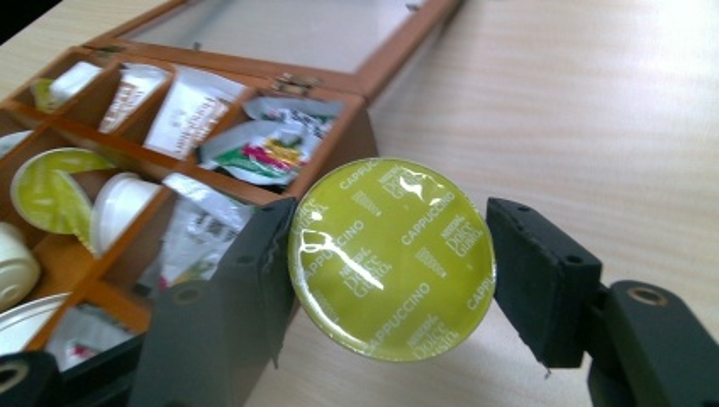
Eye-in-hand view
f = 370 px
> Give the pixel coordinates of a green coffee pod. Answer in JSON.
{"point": [390, 255]}
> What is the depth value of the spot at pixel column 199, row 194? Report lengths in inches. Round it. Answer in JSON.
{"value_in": 6}
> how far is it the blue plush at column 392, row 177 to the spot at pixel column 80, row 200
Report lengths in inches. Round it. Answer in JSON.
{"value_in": null}
